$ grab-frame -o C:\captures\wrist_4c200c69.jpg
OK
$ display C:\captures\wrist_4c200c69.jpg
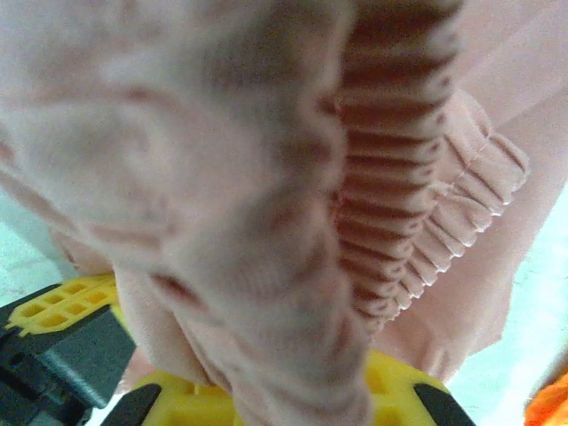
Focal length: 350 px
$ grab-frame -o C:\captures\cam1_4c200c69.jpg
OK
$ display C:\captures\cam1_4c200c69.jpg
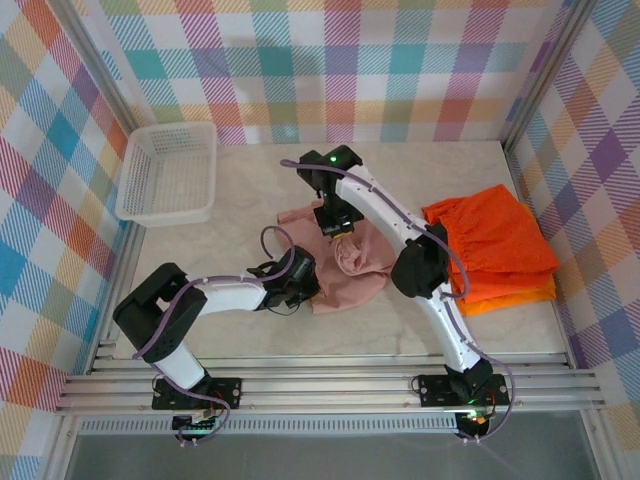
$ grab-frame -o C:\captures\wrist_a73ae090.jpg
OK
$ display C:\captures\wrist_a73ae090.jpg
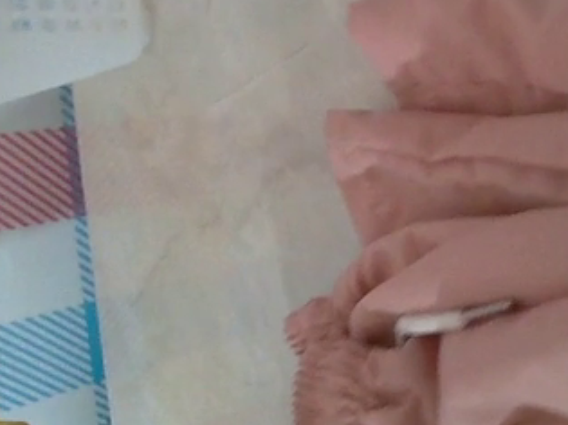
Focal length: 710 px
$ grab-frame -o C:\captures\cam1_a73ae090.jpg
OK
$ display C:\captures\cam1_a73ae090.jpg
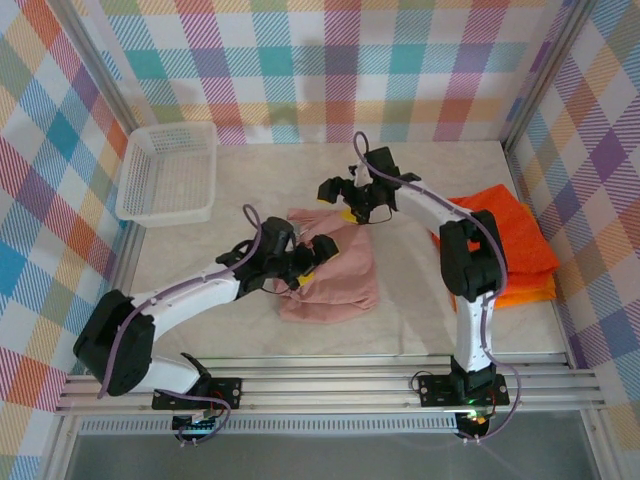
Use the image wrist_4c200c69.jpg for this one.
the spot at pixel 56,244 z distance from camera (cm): 21
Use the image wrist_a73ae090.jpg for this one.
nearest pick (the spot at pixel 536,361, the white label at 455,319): spot at pixel 536,361
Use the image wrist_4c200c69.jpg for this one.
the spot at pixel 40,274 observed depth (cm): 22
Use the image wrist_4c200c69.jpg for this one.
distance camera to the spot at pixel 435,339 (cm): 25
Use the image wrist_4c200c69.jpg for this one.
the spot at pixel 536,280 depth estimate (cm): 25
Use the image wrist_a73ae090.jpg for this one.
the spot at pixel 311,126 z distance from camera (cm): 30
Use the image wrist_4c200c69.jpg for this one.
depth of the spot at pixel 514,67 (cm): 19
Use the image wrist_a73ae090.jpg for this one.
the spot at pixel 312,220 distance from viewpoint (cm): 31
